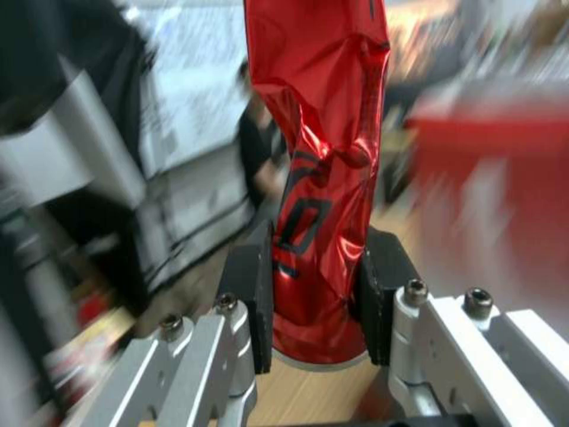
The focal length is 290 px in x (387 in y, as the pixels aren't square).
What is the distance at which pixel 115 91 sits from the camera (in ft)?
2.943

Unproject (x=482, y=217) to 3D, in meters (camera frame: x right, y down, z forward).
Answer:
(0.206, 0.000, 0.299)

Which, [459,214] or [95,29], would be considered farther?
[95,29]

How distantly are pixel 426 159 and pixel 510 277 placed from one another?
0.409 feet

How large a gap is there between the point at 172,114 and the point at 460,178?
233.4 cm

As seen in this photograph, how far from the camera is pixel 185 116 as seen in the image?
2.388 meters

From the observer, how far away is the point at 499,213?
28.6 cm

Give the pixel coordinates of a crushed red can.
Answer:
(319, 178)

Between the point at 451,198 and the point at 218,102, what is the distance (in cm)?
249.8

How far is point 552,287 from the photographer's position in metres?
0.279

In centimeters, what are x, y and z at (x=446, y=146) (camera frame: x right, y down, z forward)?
(17.4, -5.7, 30.9)

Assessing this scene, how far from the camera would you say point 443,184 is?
32.7 cm

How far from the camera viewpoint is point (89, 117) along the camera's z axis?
80.1cm

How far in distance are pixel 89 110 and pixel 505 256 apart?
945mm

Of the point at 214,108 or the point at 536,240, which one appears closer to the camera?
the point at 536,240

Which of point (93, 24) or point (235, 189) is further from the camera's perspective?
point (235, 189)

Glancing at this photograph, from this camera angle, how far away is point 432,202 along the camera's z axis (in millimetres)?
345

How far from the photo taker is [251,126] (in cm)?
184.7
